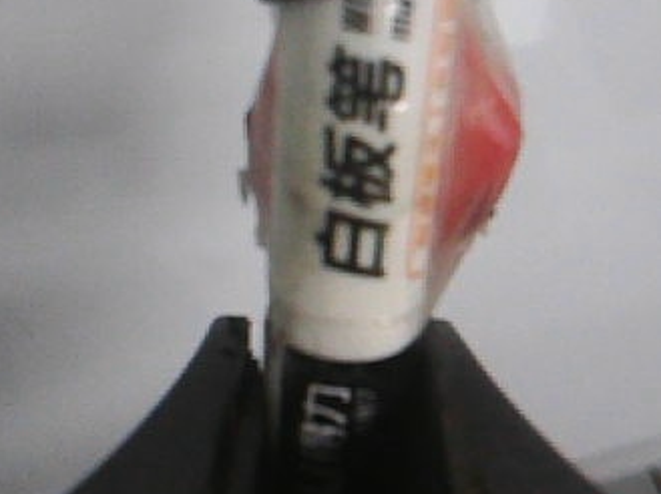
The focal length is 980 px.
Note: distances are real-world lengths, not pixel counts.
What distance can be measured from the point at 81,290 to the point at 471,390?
0.139 meters

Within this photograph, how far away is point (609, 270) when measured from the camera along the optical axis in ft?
0.909

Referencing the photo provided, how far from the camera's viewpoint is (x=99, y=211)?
203 mm

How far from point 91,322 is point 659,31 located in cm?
14.3

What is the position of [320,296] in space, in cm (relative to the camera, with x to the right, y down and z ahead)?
(-0.1, 0.5, 9.5)

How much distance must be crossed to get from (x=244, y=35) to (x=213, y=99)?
1.6 cm

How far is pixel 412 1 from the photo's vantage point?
83 millimetres

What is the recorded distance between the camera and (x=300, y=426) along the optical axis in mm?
103

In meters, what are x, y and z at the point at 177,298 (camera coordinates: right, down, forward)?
(-0.036, 0.012, 0.231)

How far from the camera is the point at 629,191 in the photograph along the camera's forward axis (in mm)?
252

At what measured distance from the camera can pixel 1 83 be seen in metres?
0.172

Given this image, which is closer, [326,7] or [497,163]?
[326,7]

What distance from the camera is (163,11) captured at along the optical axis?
0.561 feet

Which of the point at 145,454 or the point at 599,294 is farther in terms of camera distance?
the point at 599,294

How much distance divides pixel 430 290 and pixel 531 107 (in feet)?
0.410

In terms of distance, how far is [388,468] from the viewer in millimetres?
106

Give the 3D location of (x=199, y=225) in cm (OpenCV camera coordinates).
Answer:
(-2.9, -0.5, 21.5)

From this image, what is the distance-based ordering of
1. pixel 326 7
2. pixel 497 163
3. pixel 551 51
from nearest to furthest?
pixel 326 7
pixel 497 163
pixel 551 51

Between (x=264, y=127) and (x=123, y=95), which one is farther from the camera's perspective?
(x=123, y=95)

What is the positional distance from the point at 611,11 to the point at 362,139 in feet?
0.438

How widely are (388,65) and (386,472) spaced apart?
0.045 metres

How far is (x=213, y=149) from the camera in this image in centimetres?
19.9

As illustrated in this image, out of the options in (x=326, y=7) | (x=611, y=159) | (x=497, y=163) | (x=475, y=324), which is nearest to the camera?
(x=326, y=7)
